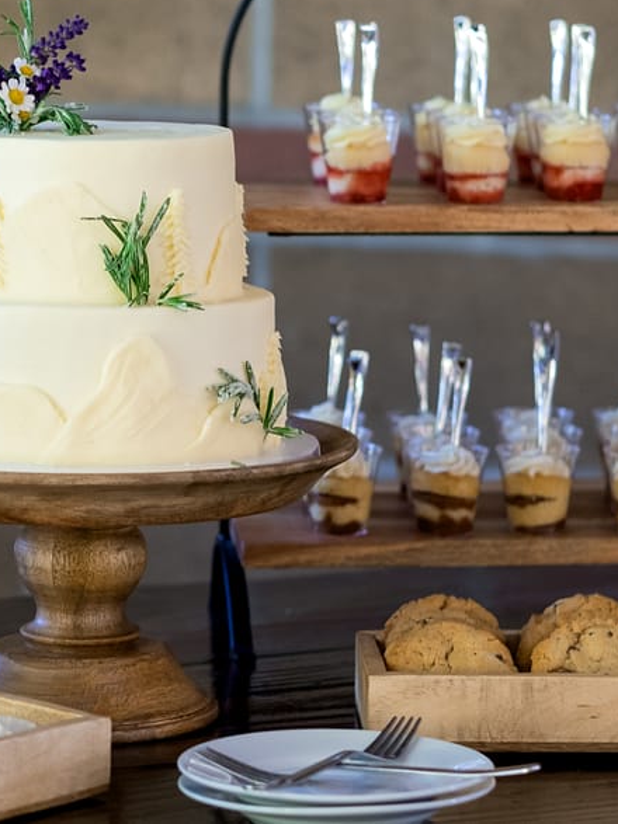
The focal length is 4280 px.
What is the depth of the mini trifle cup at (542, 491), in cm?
260.2
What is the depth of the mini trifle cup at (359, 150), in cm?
258.5
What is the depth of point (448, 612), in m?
2.416
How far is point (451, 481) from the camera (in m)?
2.587
